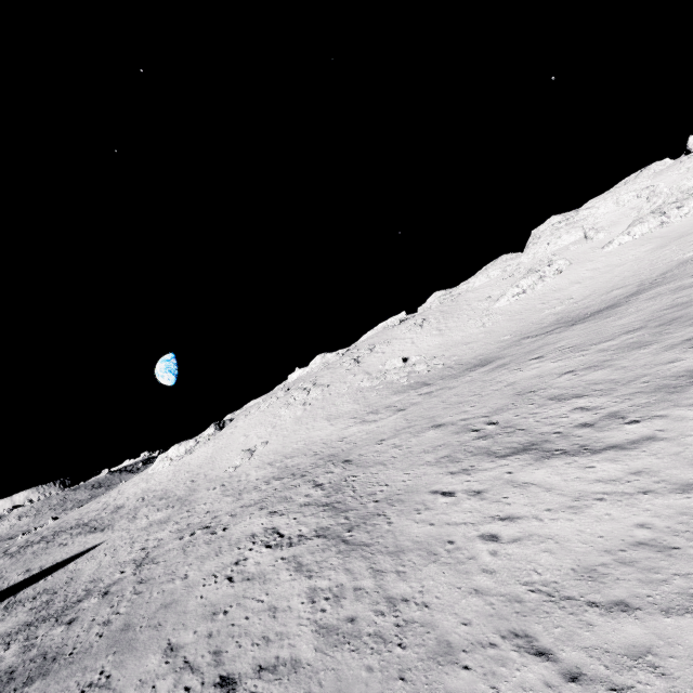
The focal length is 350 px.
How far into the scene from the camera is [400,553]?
1233 centimetres

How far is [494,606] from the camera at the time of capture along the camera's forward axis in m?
8.90

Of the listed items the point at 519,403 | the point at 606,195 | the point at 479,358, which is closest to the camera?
the point at 519,403

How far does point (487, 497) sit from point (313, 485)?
12.1 metres

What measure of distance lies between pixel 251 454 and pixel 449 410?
25.3 meters

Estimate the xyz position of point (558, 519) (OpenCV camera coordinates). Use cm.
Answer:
(659, 537, 1078)

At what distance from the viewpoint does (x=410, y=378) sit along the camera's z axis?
4012cm

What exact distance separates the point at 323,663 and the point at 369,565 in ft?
11.5

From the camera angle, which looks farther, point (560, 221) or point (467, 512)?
point (560, 221)

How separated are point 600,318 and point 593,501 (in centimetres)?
2346

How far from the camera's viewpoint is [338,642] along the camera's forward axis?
9727mm

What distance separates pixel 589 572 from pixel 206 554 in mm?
18004

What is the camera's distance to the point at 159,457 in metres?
57.3

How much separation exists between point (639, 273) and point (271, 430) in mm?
45761

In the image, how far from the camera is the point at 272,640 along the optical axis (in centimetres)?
1073

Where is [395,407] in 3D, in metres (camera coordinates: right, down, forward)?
(4.60, 5.71, 32.34)

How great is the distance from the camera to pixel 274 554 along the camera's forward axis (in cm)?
1570

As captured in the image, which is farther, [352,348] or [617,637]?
[352,348]

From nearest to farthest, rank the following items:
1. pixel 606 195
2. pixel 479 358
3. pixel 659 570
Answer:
pixel 659 570 < pixel 479 358 < pixel 606 195

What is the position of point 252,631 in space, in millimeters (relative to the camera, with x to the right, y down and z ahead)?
(-3087, 9405, 11422)

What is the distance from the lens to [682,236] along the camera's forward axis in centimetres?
3941

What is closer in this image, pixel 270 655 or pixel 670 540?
pixel 670 540

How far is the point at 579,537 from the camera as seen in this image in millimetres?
9805
